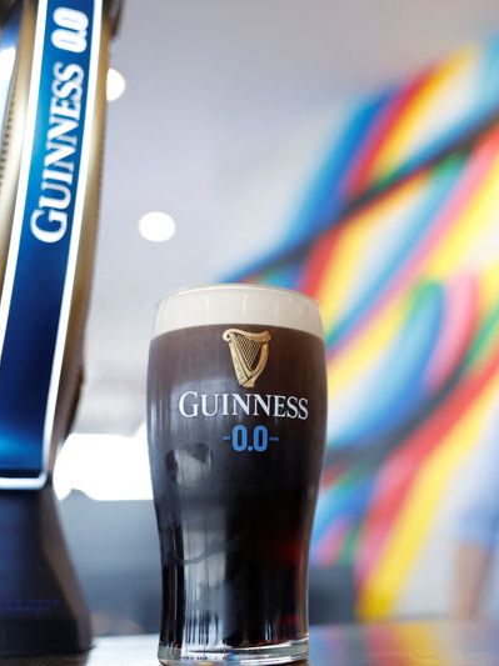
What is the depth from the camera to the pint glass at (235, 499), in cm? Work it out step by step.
Edges: (235, 285), (235, 665)
Physical size across the view ≈ 22.4 cm
Size in the image = 665 - 285 = 380 px
Focal length ≈ 880 px
Depth = focal length * physical size / size in the image = 880 * 22.4 / 380 = 51.9 cm
